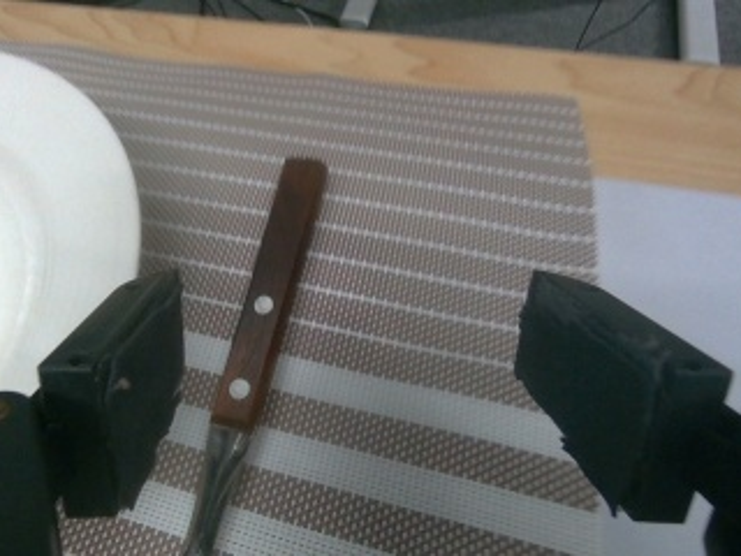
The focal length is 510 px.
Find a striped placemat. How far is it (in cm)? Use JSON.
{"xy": [411, 462], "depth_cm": 13.8}
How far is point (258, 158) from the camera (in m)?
0.20
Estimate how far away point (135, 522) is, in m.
0.14
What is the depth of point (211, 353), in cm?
15.9
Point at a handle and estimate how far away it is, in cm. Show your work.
Pixel: (244, 383)
Opposite edges: (249, 287), (289, 299)
Size in pixels = √((289 - 249)² + (299 - 287)²) = 42 px
Real size ≈ 1.3 cm
Distance from the camera = focal length × real size / size in pixels = 510 × 1.3 / 42 = 15.8 cm
